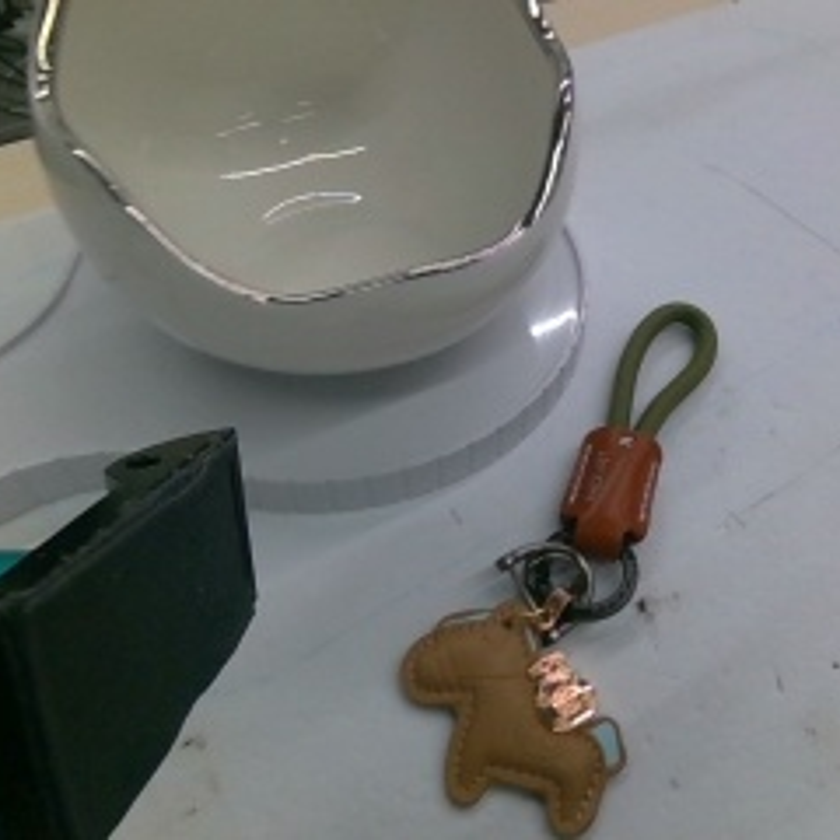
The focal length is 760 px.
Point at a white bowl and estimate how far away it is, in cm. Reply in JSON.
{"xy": [302, 173], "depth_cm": 24.0}
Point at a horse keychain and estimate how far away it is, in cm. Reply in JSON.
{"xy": [523, 698], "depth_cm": 17.9}
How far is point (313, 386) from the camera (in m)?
0.219
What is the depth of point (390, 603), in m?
0.196
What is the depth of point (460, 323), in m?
0.194
